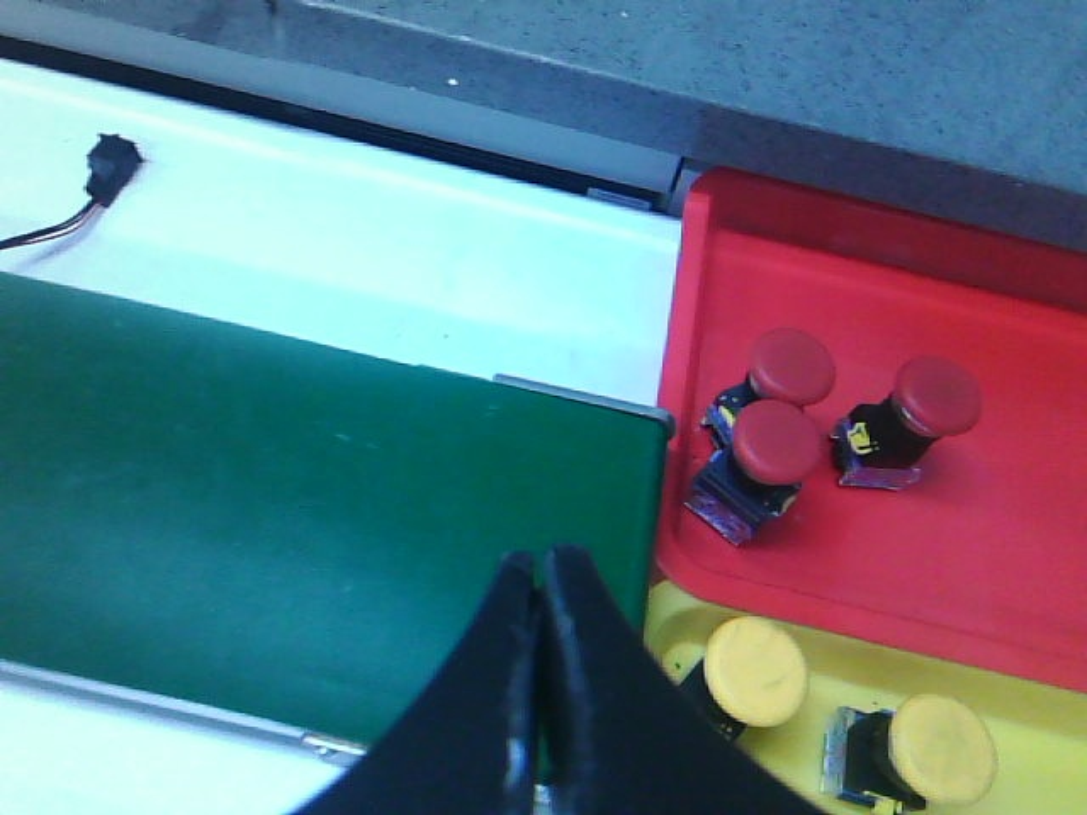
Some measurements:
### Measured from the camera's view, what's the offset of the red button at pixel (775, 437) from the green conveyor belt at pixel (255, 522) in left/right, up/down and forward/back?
20.2 centimeters to the right, 3.0 centimeters up, 3.1 centimeters forward

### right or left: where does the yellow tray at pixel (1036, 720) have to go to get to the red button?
Left

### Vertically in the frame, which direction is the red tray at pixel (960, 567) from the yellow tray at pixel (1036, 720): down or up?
Up

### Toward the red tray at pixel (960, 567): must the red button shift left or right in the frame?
Right

